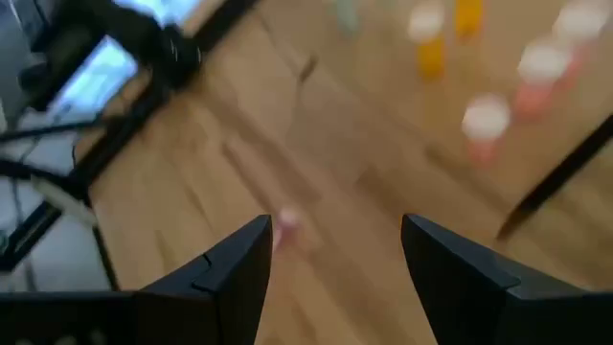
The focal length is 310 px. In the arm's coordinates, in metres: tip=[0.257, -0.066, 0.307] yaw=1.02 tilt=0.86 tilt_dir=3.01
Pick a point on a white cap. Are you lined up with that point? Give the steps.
White cap: pixel (486, 121)
Where the gripper would land, going straight down: (435, 282)
Gap right in the image ≈ 0.091 m
Gap up in the image ≈ 0.188 m
Image right, in the arm's axes = (cos(yaw), sin(yaw)) = (cos(1.02), sin(1.02)) = (0.523, 0.852)
Image up, in the arm's axes = (-sin(yaw), cos(yaw)) = (-0.852, 0.523)
Move = gap right * image right + gap up * image up = 0.091 * (0.523, 0.852) + 0.188 * (-0.852, 0.523) = (-0.113, 0.176) m
Target = tip + move = (0.257, -0.066) + (-0.113, 0.176) = (0.144, 0.110) m
Length of the move = sqrt((-0.113)^2 + 0.176^2) = 0.209 m
Lined up (within 0.02 m)? 0.209 >= 0.02, so no
